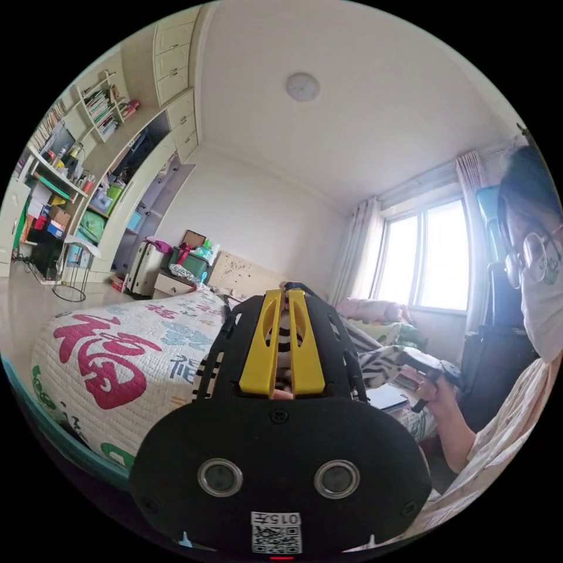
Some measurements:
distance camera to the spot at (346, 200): 3814 mm
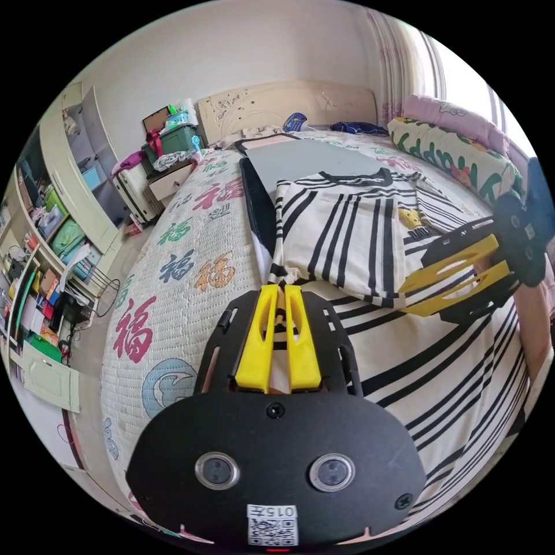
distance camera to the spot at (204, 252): 360 mm
